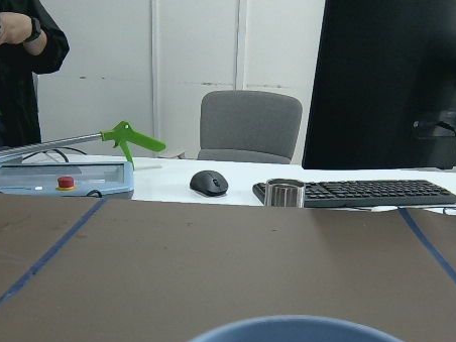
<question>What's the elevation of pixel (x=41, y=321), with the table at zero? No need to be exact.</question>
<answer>Pixel (x=41, y=321) is 0mm above the table.</answer>
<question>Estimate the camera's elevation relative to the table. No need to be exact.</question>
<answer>The lens's height over the table is 203mm.</answer>
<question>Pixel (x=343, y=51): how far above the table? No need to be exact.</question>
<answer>Pixel (x=343, y=51) is 194mm above the table.</answer>
